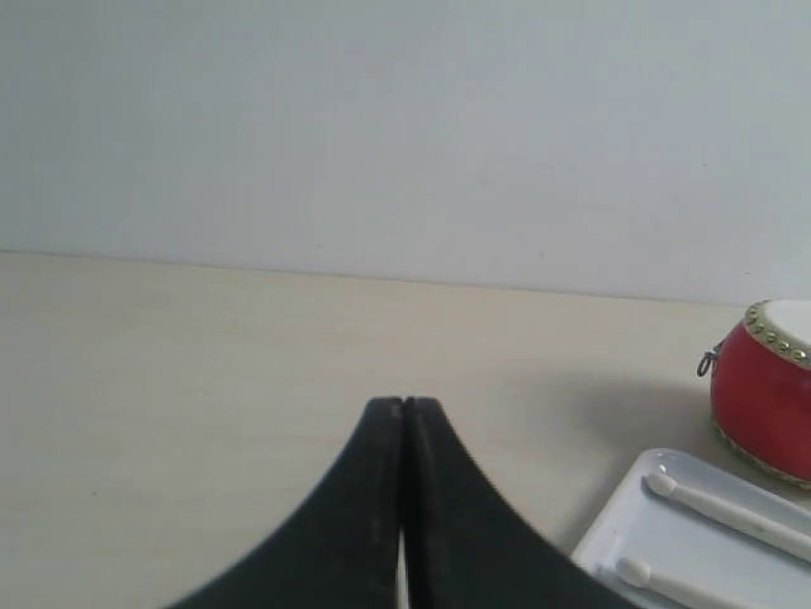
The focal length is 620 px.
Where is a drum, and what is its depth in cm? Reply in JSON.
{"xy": [767, 406], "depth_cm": 44.6}
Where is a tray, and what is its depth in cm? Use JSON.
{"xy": [729, 558], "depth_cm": 38.3}
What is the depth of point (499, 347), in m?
0.589
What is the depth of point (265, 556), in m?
0.068
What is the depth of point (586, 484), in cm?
43.0
